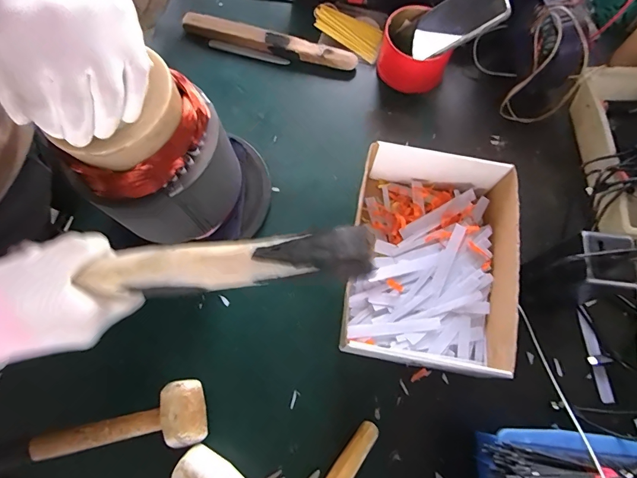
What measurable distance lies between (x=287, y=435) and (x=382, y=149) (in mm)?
347

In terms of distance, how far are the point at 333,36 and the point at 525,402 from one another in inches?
22.84

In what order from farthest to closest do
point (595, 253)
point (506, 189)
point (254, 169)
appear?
point (254, 169) > point (506, 189) > point (595, 253)

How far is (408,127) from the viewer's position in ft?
1.819

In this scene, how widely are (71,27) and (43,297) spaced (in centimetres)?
17.8

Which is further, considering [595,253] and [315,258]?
[595,253]

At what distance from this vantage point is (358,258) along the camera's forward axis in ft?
0.867

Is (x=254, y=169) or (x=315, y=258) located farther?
(x=254, y=169)

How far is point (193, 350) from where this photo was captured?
44.8 centimetres

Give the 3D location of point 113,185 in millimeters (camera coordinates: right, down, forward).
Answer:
(-185, -48, 341)

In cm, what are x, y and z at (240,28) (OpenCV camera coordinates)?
(-12.1, -32.8, 58.7)

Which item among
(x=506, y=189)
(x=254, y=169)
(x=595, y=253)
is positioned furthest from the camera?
(x=254, y=169)

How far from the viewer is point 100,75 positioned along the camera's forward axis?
0.253 m

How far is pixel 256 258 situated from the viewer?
272 millimetres

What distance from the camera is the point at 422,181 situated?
0.504 metres

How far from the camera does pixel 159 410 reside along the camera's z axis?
1.313 feet

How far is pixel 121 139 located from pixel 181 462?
309 mm

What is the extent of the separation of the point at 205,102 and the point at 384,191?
0.833 ft

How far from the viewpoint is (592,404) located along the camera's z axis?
17.35 inches

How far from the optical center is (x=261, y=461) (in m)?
0.408

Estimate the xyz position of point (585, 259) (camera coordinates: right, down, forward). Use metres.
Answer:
(0.252, 0.019, 0.358)

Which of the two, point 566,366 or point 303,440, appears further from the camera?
point 566,366

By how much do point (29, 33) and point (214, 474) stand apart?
39.4 cm
